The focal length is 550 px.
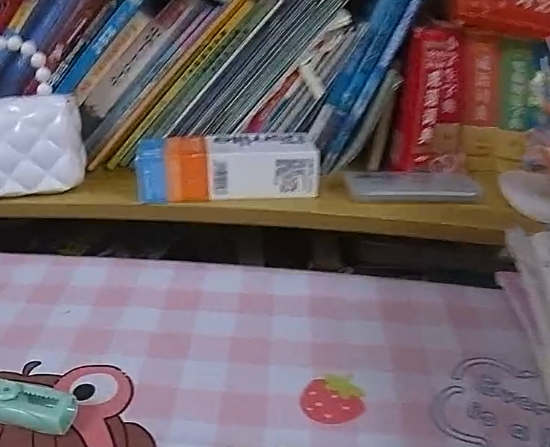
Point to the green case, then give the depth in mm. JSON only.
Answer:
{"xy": [21, 404], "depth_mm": 270}

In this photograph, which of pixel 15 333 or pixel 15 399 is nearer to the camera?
pixel 15 399

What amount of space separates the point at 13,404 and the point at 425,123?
393 millimetres

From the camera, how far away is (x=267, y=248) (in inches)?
18.91

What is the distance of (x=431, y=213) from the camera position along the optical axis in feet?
1.480

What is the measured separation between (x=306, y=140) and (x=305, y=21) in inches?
3.98

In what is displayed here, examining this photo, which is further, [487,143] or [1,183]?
[487,143]

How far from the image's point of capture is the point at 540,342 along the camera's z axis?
32.8 centimetres

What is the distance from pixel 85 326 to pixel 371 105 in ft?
0.984

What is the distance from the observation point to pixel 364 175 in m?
0.478

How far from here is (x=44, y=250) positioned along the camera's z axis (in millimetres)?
478

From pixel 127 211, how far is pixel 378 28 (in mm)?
265

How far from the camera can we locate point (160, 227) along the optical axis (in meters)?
0.482

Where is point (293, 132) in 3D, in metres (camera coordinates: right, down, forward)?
(0.018, -0.080, 0.488)

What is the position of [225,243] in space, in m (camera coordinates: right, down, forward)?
(-0.043, 0.017, 0.482)

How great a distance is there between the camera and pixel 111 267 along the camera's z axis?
43.0 centimetres

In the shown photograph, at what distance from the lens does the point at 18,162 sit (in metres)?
0.439

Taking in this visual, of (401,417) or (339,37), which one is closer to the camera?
(401,417)
